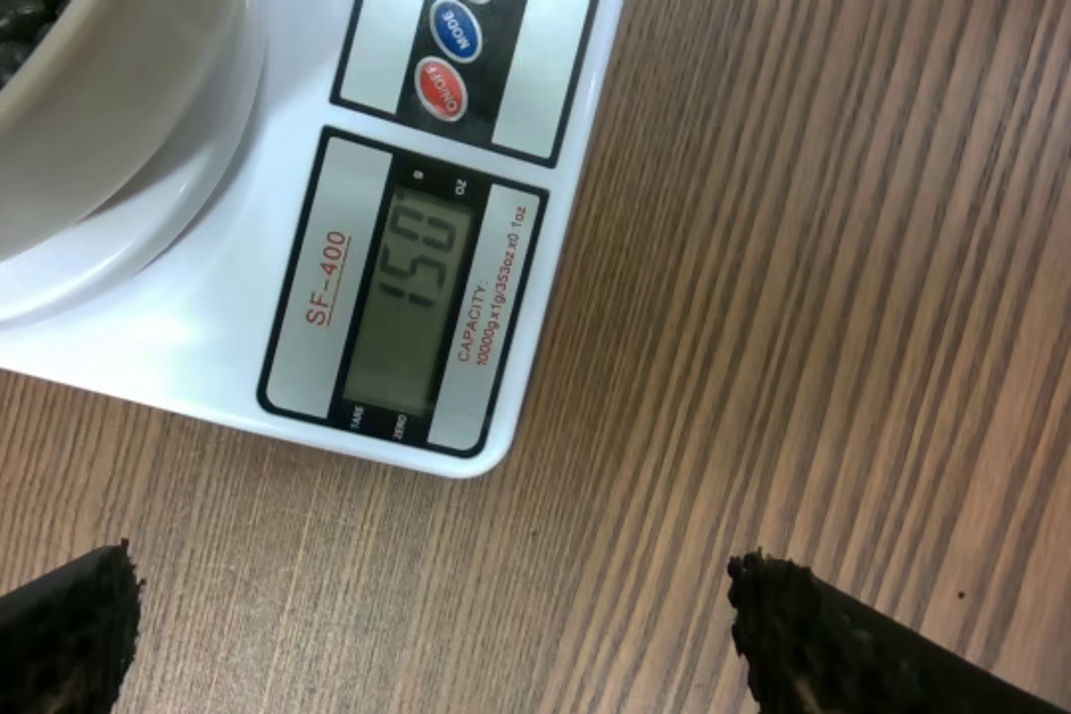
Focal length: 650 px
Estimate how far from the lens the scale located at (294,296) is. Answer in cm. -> 15.0 centimetres.
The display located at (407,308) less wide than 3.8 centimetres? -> Yes.
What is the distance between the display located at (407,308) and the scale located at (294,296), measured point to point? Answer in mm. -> 26 millimetres.
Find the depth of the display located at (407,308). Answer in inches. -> 6.0 inches.
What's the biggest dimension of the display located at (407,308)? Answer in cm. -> 5.1 centimetres.
